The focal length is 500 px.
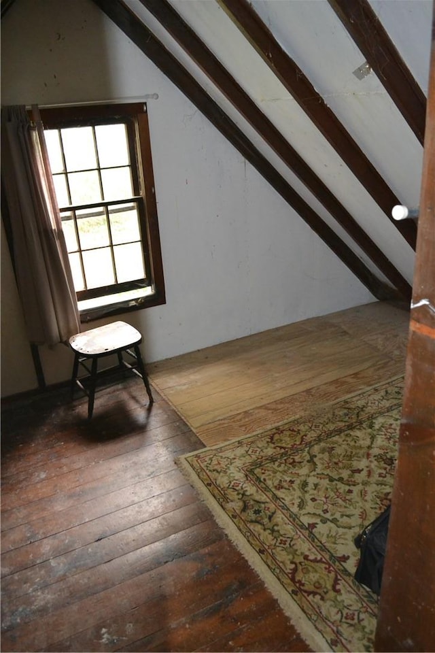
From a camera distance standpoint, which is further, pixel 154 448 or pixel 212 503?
pixel 154 448

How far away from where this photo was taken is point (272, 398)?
344 cm

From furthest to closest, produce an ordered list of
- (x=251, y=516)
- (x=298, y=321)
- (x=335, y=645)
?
(x=298, y=321)
(x=251, y=516)
(x=335, y=645)

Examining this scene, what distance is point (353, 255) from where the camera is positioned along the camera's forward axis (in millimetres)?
4547

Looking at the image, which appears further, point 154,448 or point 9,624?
point 154,448

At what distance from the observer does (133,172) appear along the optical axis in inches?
139

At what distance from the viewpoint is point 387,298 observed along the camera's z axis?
494cm

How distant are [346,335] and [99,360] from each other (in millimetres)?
2064

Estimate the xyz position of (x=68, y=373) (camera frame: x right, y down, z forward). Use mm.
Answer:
(-1096, 342, 3703)

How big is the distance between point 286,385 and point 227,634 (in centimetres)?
189

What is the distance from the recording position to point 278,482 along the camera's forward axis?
2639 millimetres

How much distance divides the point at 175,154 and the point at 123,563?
2665 millimetres

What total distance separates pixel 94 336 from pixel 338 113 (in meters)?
2.01

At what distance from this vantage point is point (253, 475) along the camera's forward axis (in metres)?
2.70

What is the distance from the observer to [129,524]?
2.45m

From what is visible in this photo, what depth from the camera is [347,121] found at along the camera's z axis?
2.74 m

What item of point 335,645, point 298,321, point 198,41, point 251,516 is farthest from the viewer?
point 298,321

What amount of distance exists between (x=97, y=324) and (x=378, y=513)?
7.48ft

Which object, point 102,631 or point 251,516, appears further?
point 251,516

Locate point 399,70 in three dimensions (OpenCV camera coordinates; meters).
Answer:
(0.77, -1.08, 2.12)

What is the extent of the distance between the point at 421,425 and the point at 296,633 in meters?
1.06

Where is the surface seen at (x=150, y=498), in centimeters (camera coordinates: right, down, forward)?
(-35, 89, 261)

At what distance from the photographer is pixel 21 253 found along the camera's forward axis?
3168mm
